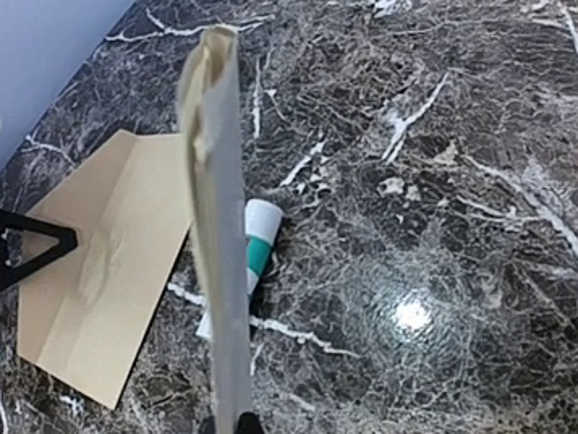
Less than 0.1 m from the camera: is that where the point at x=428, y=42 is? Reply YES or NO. NO
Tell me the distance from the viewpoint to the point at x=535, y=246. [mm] 253 mm
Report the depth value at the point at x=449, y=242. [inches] 11.0 in
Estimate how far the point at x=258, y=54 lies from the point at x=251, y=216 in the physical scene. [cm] 17.7 cm
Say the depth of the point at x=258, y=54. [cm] 44.8 cm
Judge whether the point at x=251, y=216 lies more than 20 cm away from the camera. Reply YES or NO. YES
